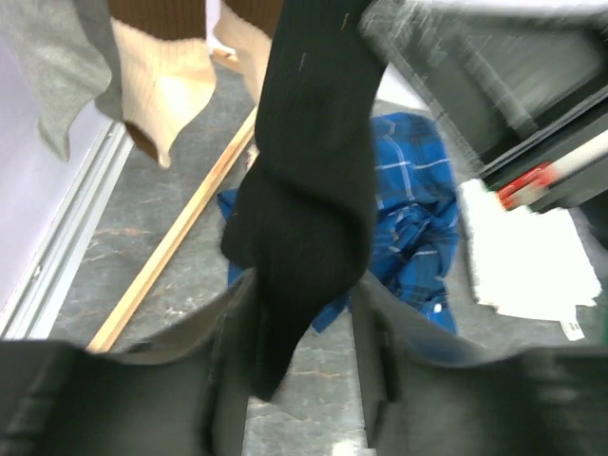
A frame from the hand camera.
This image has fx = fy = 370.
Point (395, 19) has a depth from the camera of 5.8 inches.
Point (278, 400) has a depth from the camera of 17.8 inches.
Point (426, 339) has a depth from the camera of 3.1 inches.
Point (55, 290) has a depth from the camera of 18.2 inches.
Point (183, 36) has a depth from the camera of 10.7 inches.
